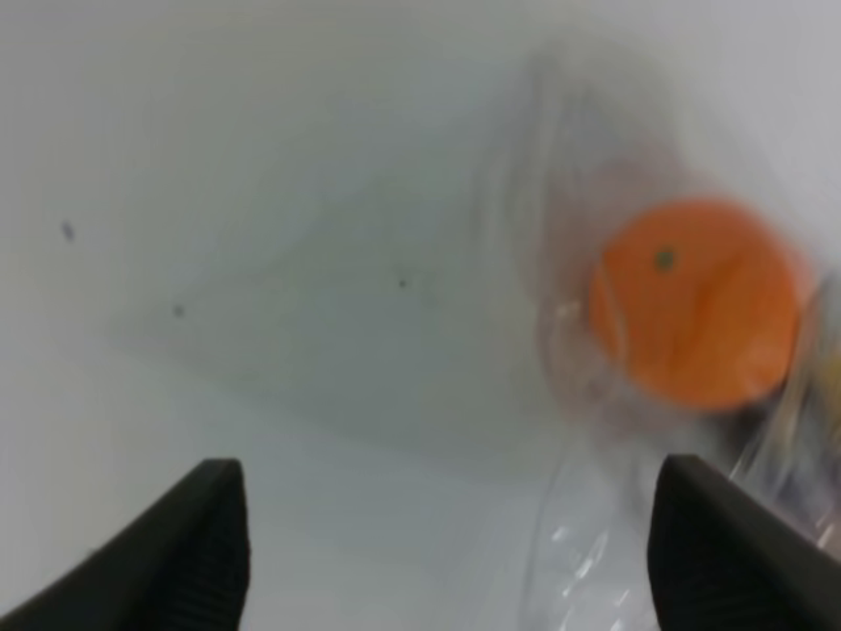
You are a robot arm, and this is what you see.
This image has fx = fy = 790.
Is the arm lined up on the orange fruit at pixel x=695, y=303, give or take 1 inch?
no
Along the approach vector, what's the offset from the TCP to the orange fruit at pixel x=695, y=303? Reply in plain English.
The axial distance from the jaws to the orange fruit at pixel x=695, y=303 is 4.1 inches.
